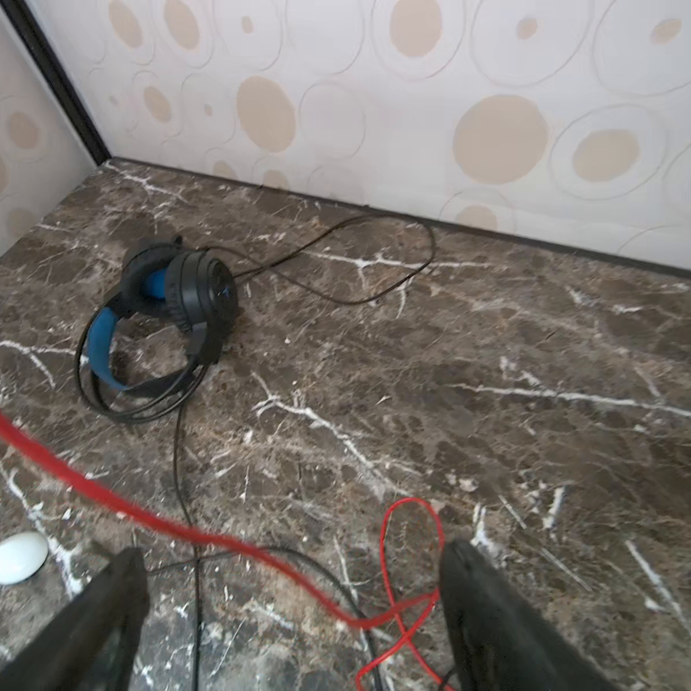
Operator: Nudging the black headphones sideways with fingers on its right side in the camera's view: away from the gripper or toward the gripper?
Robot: away from the gripper
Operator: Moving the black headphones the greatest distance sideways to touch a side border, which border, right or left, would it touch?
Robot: right
